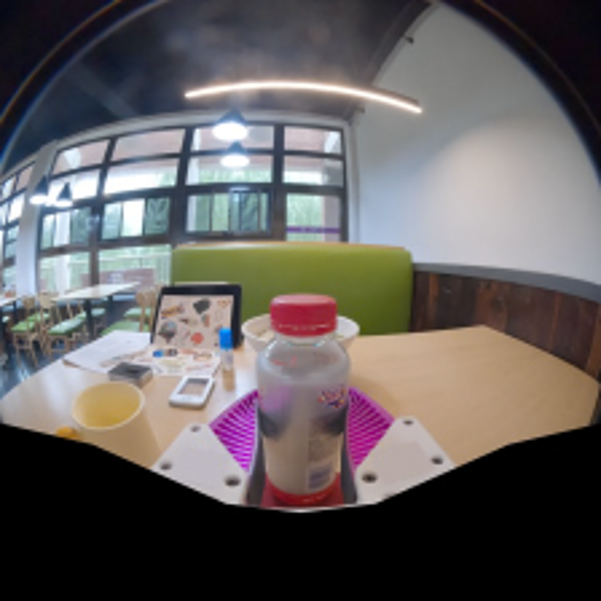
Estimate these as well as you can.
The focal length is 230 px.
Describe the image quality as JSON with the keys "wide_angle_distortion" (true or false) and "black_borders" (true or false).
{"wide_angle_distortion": true, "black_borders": true}
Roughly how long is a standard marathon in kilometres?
About 42 kilometres
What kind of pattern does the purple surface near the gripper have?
Ridges or a grid-like texture
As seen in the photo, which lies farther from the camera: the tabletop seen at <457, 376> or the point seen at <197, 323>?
the point seen at <197, 323>
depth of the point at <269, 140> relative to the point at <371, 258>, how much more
5.0 feet
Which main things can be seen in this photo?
There is a bottle held in a gripper, a yellowish cup, a bowl, papers, a sticker-covered screen or laptop, a small bottle with a blue cap, wooden tables, chairs, a padded seat, hanging lamps and large windows.
